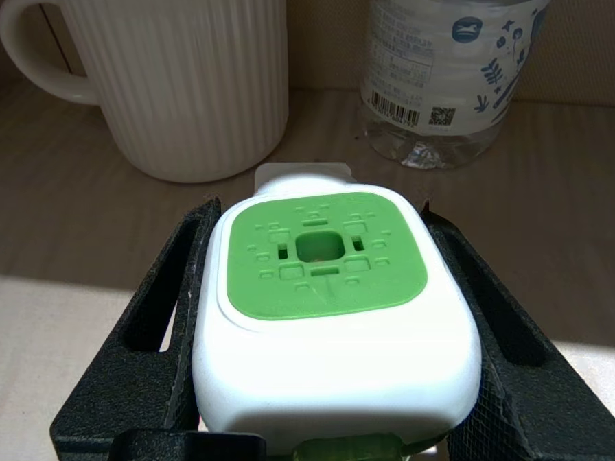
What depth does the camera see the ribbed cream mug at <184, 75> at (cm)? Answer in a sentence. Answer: The depth of the ribbed cream mug at <184, 75> is 16.9 centimeters.
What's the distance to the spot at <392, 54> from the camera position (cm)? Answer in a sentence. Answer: From where the picture was taken, the spot at <392, 54> is about 17.9 centimeters away.
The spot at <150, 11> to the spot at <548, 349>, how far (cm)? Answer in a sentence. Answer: The actual distance between the spot at <150, 11> and the spot at <548, 349> is close to 15.3 centimeters.
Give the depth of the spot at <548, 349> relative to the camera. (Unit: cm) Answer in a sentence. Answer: Seen from the camera, the spot at <548, 349> lies at a depth of 7.6 centimeters.
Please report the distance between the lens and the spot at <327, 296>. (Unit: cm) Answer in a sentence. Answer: The distance between the lens and the spot at <327, 296> is 7.2 centimeters.
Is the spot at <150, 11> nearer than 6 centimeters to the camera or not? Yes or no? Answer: No.
